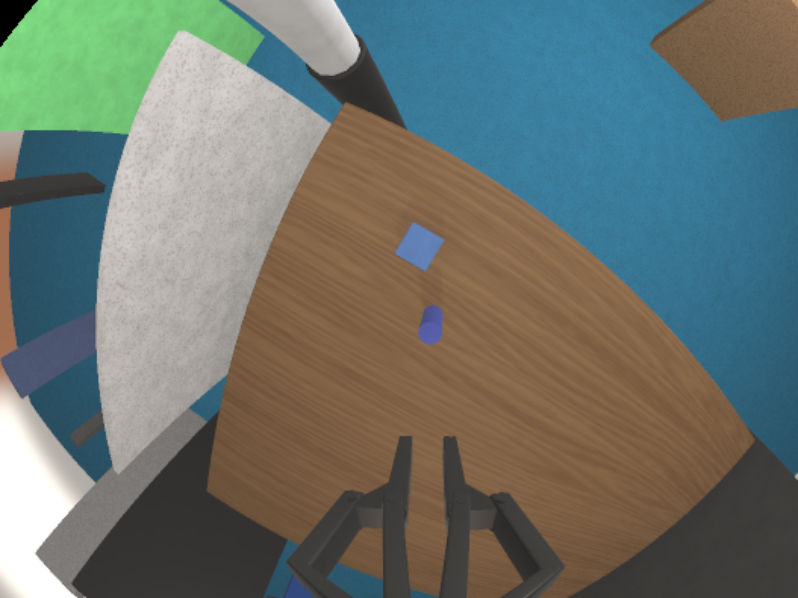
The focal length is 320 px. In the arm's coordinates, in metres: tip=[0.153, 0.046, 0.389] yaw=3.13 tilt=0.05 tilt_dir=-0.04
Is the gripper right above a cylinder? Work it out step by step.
Cylinder: pixel (430, 324)
Spot straight below the gripper: (441, 291)
Error right in the picture: about -0.011 m
Error up in the picture: about -0.024 m
Picture right, in the arm's axes = (cos(yaw), sin(yaw)) = (cos(3.13), sin(3.13)) = (-1.000, 0.012)
Picture up, in the arm's axes = (-sin(yaw), cos(yaw)) = (-0.012, -1.000)
Move = error right * picture right + error up * picture up = -0.011 * (-1.000, 0.012) + (-0.024) * (-0.012, -1.000) = (0.011, 0.024) m
Goal = tip + move = (0.153, 0.046) + (0.011, 0.024) = (0.164, 0.070) m
Length of the move = sqrt(0.011^2 + 0.024^2) = 0.026 m
Lined up (within 0.02 m)? 0.026 >= 0.02, so no
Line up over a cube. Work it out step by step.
Cube: pixel (418, 246)
Spot straight below the gripper: (441, 291)
Error right in the picture: about -0.028 m
Error up in the picture: about 0.068 m
Picture right, in the arm's axes = (cos(yaw), sin(yaw)) = (cos(3.13), sin(3.13)) = (-1.000, 0.012)
Picture up, in the arm's axes = (-sin(yaw), cos(yaw)) = (-0.012, -1.000)
Move = error right * picture right + error up * picture up = -0.028 * (-1.000, 0.012) + 0.068 * (-0.012, -1.000) = (0.027, -0.068) m
Goal = tip + move = (0.153, 0.046) + (0.027, -0.068) = (0.180, -0.022) m
Length of the move = sqrt(0.027^2 + (-0.068)^2) = 0.073 m
Lined up already (within 0.02 m)? 0.073 >= 0.02, so no
